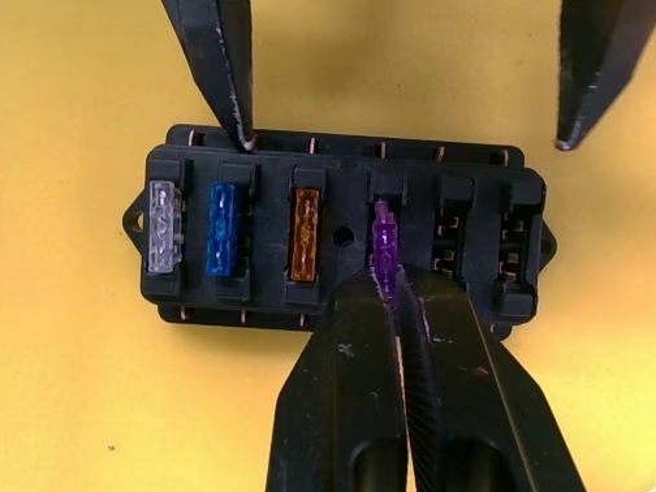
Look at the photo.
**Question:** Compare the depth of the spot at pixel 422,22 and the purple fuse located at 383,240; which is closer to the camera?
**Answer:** The purple fuse located at 383,240.

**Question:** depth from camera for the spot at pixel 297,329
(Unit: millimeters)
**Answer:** Depth: 128 millimeters.

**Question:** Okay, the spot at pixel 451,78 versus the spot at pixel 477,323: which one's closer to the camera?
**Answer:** Closer: the spot at pixel 477,323

